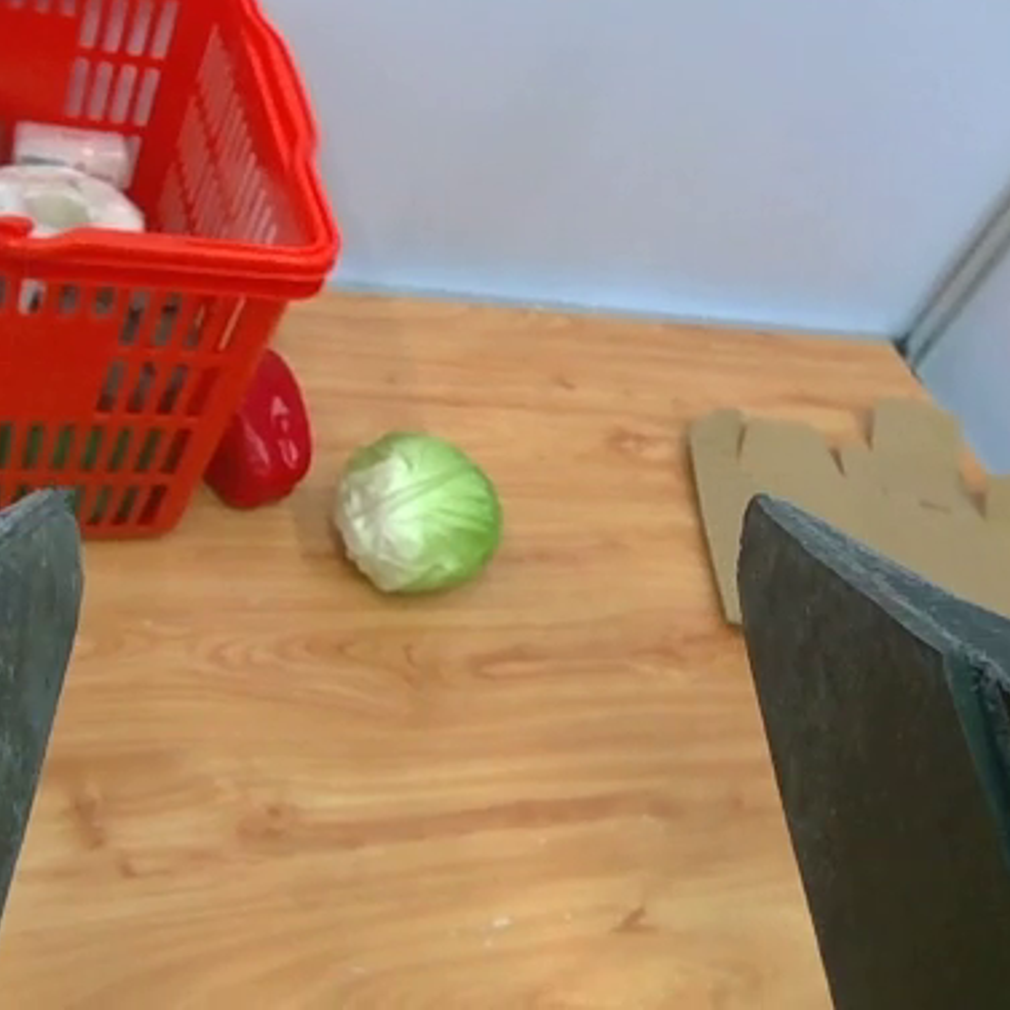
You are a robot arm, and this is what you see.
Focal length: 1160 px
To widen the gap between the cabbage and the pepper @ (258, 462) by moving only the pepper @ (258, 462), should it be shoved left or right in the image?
Left.
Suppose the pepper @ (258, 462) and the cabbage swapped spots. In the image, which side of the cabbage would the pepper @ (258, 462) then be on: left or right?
Right.
